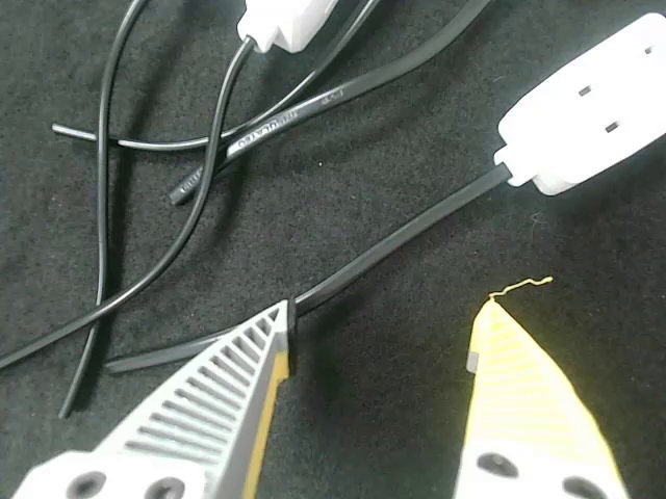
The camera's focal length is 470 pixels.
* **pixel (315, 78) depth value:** 155mm
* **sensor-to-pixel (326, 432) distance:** 141mm
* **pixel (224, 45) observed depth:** 162mm
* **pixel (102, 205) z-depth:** 149mm
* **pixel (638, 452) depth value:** 138mm
